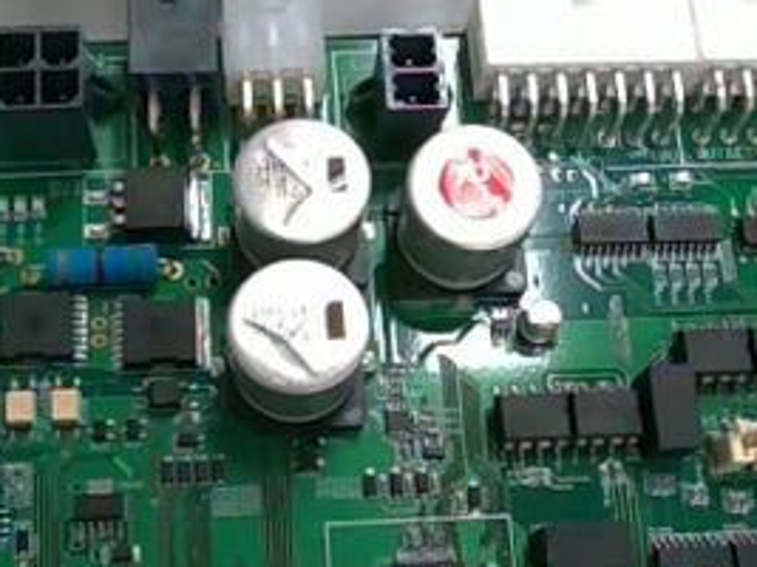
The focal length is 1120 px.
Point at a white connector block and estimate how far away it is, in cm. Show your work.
Location: (276, 49)
Endpoints: (225, 51), (324, 51)
Size in the image = 324 - 225 = 99 px
Actual size ~ 1.4 cm
Depth = focal length * actual size / size in the image = 1120 * 1.4 / 99 = 15.8 cm
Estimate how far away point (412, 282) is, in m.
0.156
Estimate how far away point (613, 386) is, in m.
0.154
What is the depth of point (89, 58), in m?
0.151
